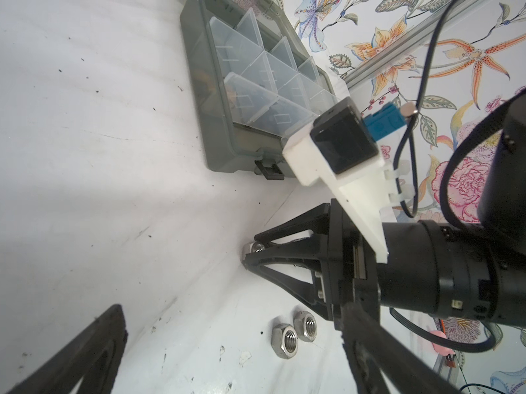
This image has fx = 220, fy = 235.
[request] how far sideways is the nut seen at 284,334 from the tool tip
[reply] Close to 48 mm to the right.
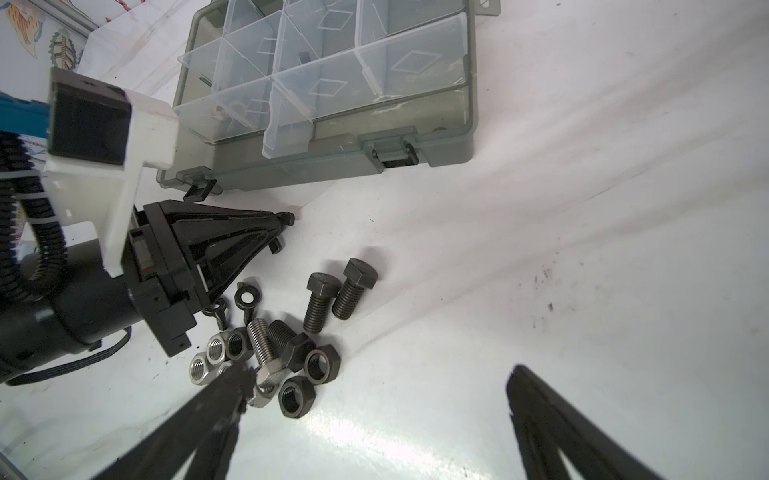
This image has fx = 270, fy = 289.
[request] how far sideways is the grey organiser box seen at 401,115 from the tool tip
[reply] Close to 25 mm to the right.
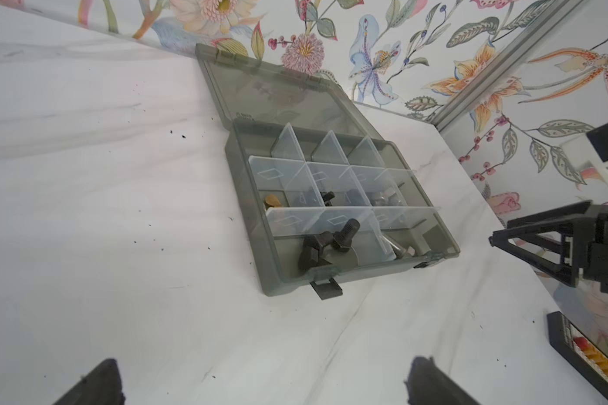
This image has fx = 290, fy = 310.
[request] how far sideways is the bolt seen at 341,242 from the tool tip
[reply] Close to 97 mm to the right.
